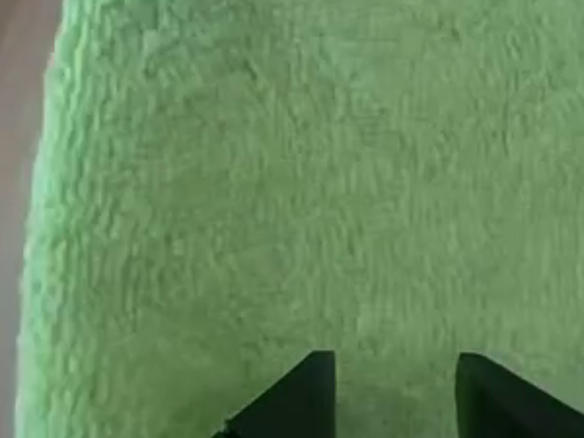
The image puts the spot at (28, 337) at a depth of 0.11 meters.
Relative to the camera, the spot at (265, 421) sits at a depth of 0.08 meters.
The estimated distance from the spot at (265, 421) to the spot at (339, 47) is 0.08 meters.
The actual distance between the spot at (32, 123) and the spot at (28, 337) is close to 0.04 meters.
The spot at (559, 326) and the spot at (370, 246) sit about 0.04 meters from each other.
The distance from the camera to the spot at (32, 123) is 0.12 meters.
